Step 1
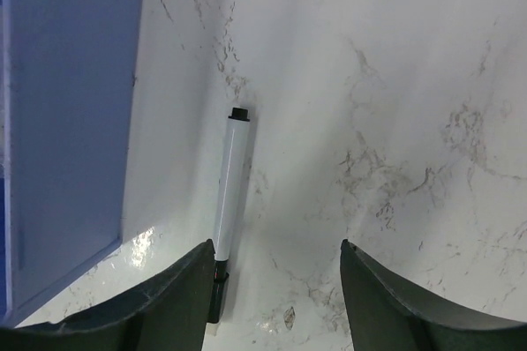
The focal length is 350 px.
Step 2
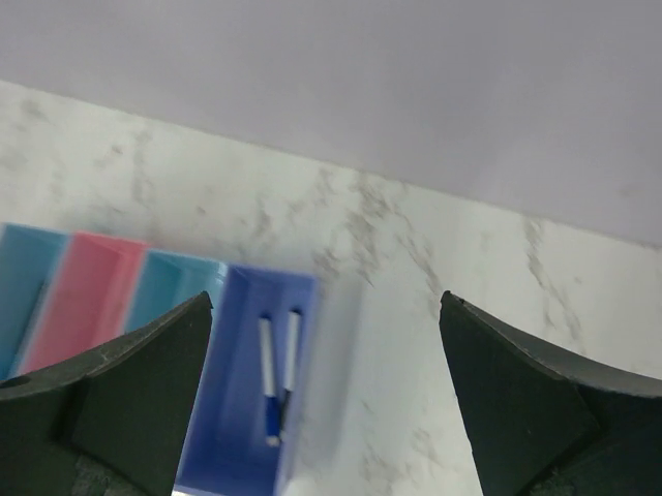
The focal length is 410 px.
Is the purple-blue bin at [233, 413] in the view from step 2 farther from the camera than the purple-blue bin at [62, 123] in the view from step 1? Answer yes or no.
Yes
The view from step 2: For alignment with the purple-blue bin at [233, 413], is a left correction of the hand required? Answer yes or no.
Yes
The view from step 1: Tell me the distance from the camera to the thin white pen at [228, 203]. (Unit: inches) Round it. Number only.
6
